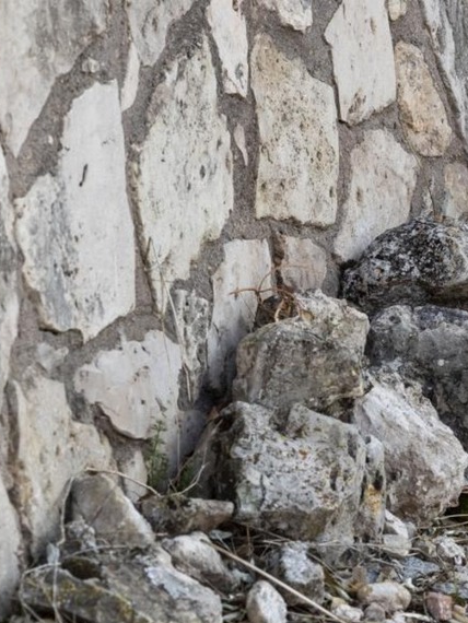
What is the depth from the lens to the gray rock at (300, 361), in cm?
656.2
